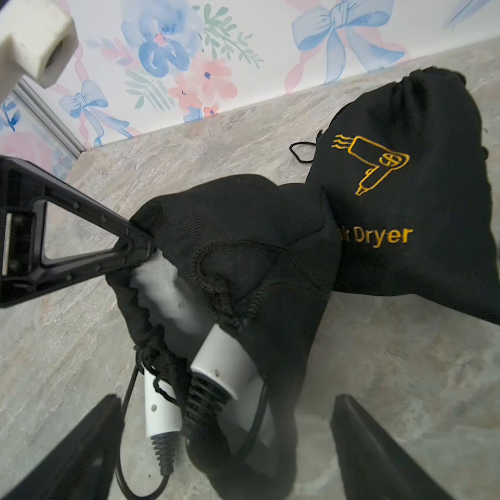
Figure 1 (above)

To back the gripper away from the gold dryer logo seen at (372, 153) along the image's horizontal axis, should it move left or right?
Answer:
left
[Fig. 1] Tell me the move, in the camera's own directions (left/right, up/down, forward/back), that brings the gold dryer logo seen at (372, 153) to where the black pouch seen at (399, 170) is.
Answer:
right 17 millimetres, down 21 millimetres and back 19 millimetres
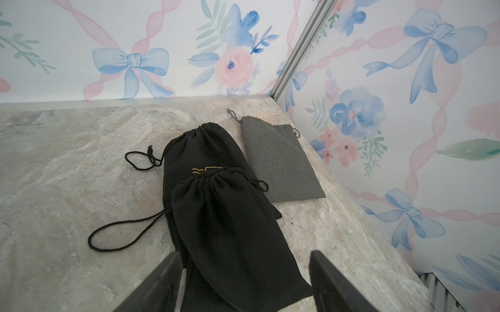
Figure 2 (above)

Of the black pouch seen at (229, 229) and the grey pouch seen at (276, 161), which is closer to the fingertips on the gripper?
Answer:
the black pouch
